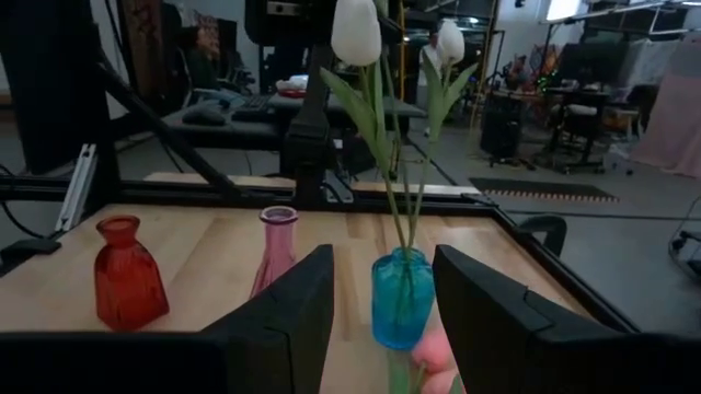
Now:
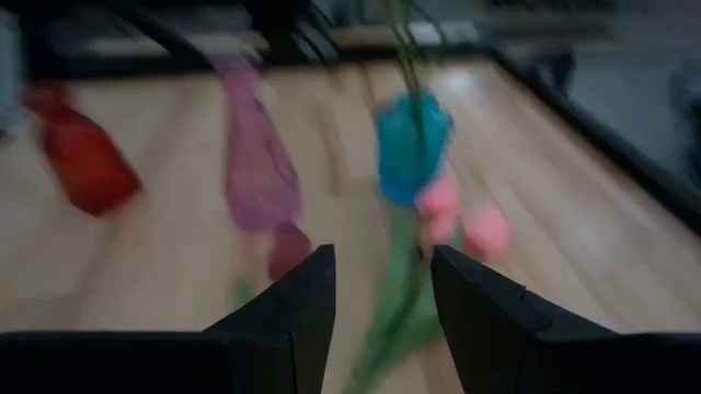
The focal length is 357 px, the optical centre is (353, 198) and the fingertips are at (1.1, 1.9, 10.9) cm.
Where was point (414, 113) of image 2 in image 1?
[405, 267]
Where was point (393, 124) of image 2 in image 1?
[386, 274]
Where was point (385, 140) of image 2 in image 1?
[377, 288]
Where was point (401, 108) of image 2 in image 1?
[394, 261]
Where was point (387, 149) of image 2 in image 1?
[379, 296]
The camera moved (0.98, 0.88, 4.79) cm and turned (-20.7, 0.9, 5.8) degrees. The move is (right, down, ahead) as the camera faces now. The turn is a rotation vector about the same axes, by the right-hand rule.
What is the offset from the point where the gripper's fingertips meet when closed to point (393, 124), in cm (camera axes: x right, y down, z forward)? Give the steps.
Same point in image 1: (386, 274)
Lens distortion: too large to triangulate
Depth ≈ 29.3 cm
Right of the camera = (x − centre x) × depth ÷ focal length = (393 − 353) × 29.3 ÷ 357 = 3.3 cm
Down from the camera = (y − centre y) × depth ÷ focal length = (124 − 198) × 29.3 ÷ 357 = -6.1 cm
Offset = (right, down, depth) − fingertips = (3.3, -6.1, 29.3) − (1.1, 1.9, 10.9) = (2.2, -8.0, 18.4) cm
Between the fingers? no
